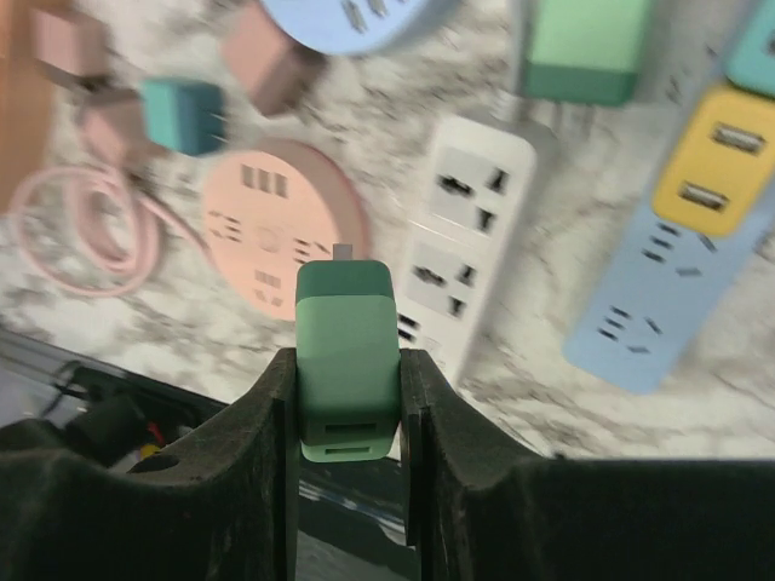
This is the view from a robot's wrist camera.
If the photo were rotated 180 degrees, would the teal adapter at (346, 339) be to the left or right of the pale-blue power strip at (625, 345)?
right
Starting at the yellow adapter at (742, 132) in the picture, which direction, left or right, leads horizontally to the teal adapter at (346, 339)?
left
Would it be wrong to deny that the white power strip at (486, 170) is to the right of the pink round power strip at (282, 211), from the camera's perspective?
yes
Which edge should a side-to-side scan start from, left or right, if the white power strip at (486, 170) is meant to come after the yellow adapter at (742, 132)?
right
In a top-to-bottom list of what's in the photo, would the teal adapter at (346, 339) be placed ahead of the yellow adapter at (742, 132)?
no
